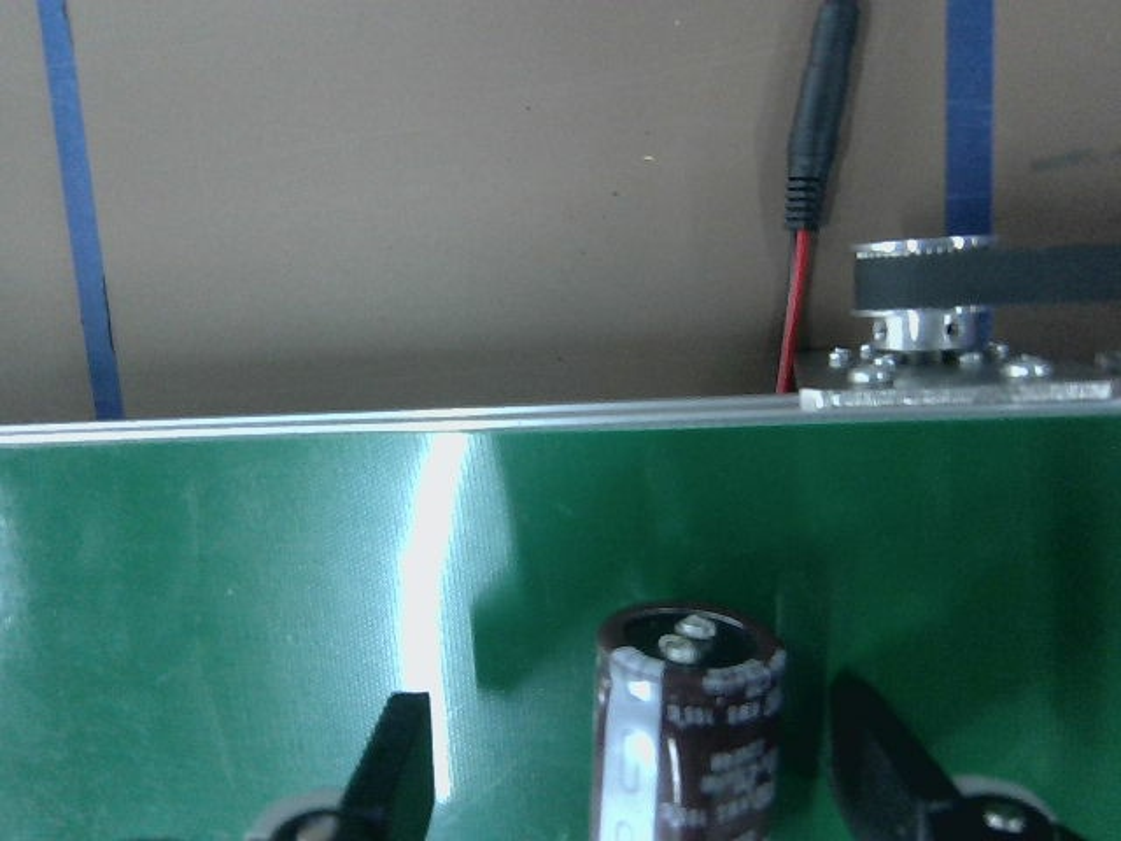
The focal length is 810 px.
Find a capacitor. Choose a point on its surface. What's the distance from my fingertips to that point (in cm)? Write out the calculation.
Where the fingertips would meet: at (625, 719), depth ≈ 16.0 cm
Capacitor: at (694, 727), depth ≈ 11.8 cm
Forward = object depth − fingertip depth = 11.8 − 16.0 = -4.2 cm
Right of the fingertips ≈ 0.7 cm
Down from the fingertips ≈ -1.4 cm
Distance = √(forward² + right² + down²) = √((-4.2)² + 0.7² + (-1.4)²) = 4.5 cm
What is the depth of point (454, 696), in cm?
16.2
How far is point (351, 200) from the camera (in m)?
0.22
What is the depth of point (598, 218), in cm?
20.5
